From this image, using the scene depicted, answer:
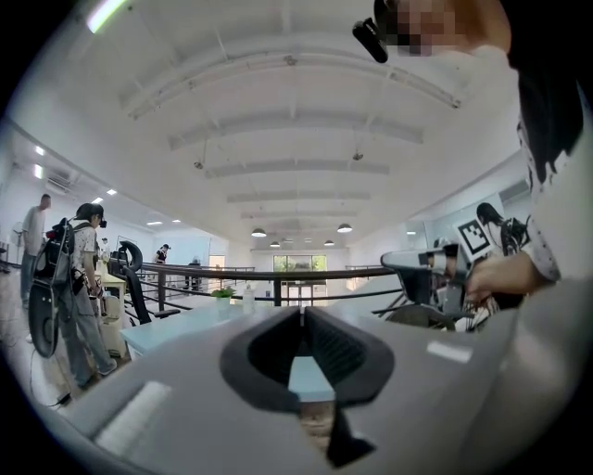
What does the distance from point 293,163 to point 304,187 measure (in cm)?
109.4

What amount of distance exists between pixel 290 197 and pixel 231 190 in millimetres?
2087

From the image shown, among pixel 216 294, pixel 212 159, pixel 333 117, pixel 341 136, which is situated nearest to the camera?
pixel 216 294

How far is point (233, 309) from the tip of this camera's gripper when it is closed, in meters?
1.036

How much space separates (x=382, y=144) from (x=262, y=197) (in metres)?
4.014

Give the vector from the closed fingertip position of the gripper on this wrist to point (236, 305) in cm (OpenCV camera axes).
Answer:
(-50.4, 48.7, 88.3)

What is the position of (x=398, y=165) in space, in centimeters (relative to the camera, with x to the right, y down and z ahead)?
(297.3, -215.3, 340.0)

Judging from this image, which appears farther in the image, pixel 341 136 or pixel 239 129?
pixel 341 136

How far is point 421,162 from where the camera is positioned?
112.83 inches

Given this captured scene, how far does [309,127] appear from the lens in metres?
2.312

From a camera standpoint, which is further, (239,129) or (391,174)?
(391,174)

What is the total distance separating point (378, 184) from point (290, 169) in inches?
118.59

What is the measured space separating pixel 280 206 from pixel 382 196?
12.891ft

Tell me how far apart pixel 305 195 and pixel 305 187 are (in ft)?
1.075

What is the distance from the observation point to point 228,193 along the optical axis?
178.85 inches

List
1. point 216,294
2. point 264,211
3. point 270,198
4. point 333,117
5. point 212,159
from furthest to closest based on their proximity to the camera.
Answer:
point 264,211 > point 270,198 > point 212,159 > point 333,117 > point 216,294

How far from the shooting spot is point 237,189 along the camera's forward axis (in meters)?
4.438

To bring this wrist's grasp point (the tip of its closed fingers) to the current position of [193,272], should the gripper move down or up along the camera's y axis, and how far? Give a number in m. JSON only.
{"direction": "down", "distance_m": 0.301}

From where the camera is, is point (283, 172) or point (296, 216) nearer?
point (283, 172)

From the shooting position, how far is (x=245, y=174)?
376.4cm

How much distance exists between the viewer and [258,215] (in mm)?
5688

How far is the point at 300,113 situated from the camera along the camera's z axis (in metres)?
2.116

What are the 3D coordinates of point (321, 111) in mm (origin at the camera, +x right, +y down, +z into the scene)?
(423, -2354, 2082)

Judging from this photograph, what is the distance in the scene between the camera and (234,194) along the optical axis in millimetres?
4655

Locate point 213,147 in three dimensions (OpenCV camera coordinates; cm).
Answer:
(-199.6, -211.0, 262.8)

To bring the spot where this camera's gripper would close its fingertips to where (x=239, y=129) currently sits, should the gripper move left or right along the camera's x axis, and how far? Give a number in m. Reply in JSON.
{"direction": "left", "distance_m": 1.183}

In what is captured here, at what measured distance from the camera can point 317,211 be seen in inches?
226.98
